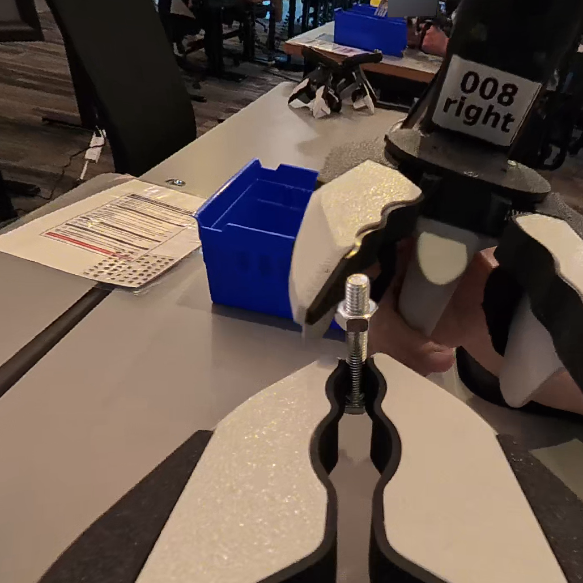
Next: the point at (554, 538) or the point at (11, 85), which is closer to the camera? Tell me briefly.
=> The point at (554, 538) is closer to the camera.
Distance from the point at (535, 579) to the point at (518, 216)? (Unit: m) Tell me briefly.
=> Straight line: 0.141 m.
Given the point at (36, 570) and the point at (518, 216), return the one closer to the camera. Tell me briefly.
=> The point at (518, 216) is nearer.
What distance is the point at (535, 579) from the camera at? (Unit: m) Tell me briefly.
=> Roughly 0.055 m from the viewpoint.
